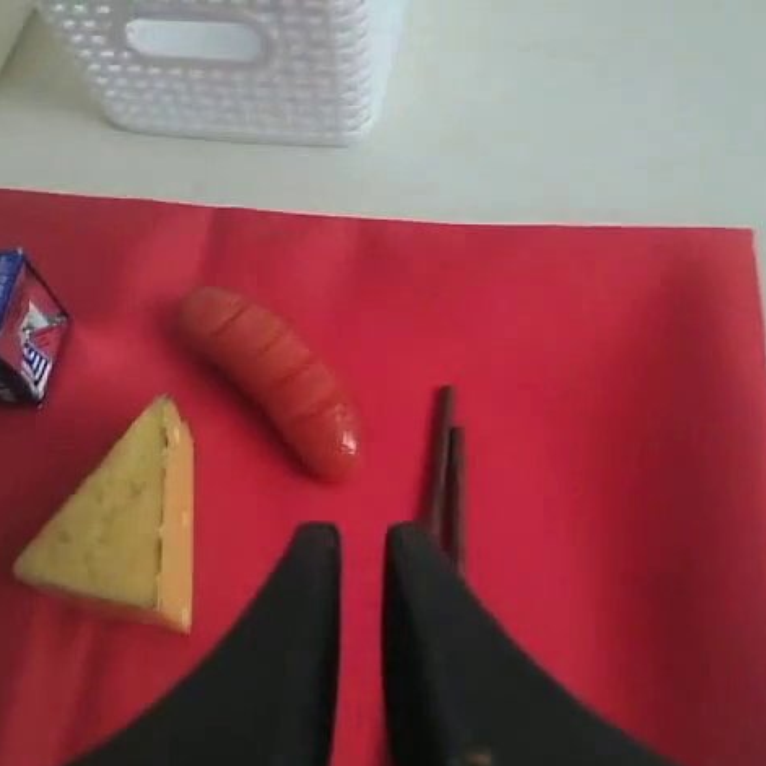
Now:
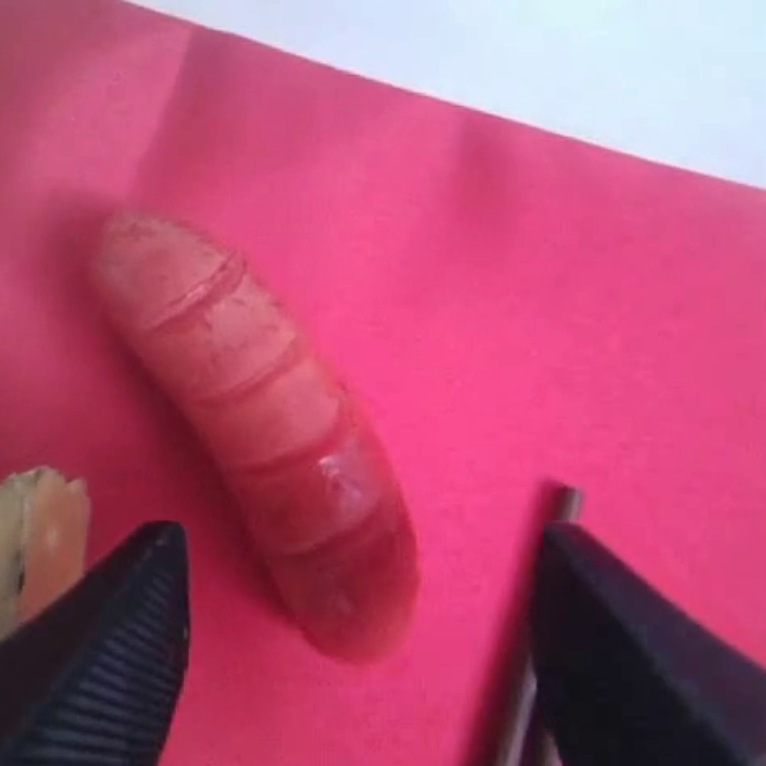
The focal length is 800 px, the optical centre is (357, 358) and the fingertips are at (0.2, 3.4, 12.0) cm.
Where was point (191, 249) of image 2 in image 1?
[225, 296]
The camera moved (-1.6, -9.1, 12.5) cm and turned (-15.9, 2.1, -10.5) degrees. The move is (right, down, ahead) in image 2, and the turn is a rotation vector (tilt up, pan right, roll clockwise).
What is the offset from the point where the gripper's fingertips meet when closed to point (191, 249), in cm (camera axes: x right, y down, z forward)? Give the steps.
Same point in image 1: (225, 296)
Lens distortion: small
With the camera's turn undone = (225, 296) rotated by (15.9, -2.1, 10.5) degrees = (221, 33)
Disparity in y = 33 - 249 = -216 px
Pixels from centre = 33 - 358 = -325 px
Depth = (focal length * move down - pixels from centre * move ahead) / disparity = (800 * (-9.1) - (-325) * 12.5) / (-216) = (-7280 - (-4062.5)) / (-216) = -3217.5 / (-216) = 14.9 cm
Right of the camera = (x - centre x) * depth / focal length = (191 - 357) * 14.9 / 800 = -3.1 cm
Down from the camera = (y - centre y) * depth / focal length = (249 - 358) * 14.9 / 800 = -2.0 cm
From the fingertips = (right, down, depth) - fingertips = (-3.1, -2.0, 14.9) - (0.2, 3.4, 12.0) = (-3.3, -5.4, 2.9) cm
Between the fingers? no
